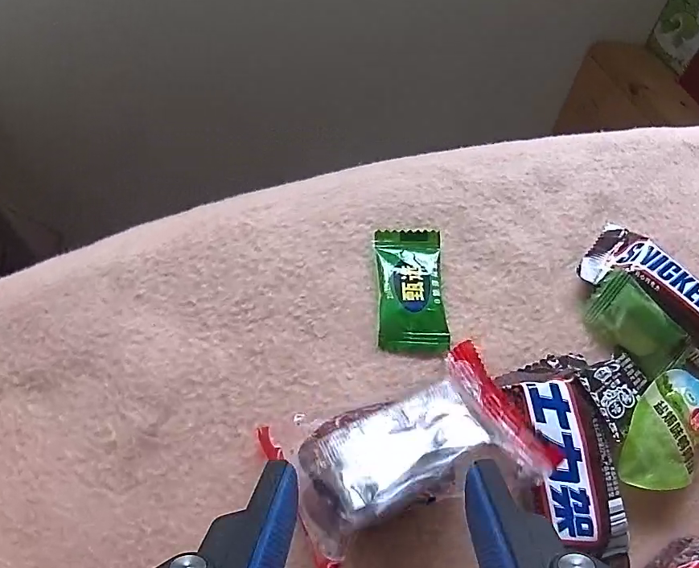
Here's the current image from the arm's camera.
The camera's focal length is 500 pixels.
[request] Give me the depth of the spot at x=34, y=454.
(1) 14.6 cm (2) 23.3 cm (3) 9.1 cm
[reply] (1)
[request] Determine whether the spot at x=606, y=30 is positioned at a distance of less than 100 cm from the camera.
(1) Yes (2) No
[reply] (1)
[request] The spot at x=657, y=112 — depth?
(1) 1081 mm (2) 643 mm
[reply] (2)
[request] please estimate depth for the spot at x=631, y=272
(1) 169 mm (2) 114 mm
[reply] (1)
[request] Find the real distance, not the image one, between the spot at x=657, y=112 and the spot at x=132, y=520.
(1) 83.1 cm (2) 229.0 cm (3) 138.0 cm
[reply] (1)
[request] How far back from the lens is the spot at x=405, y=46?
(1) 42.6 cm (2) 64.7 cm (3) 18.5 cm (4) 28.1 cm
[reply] (2)
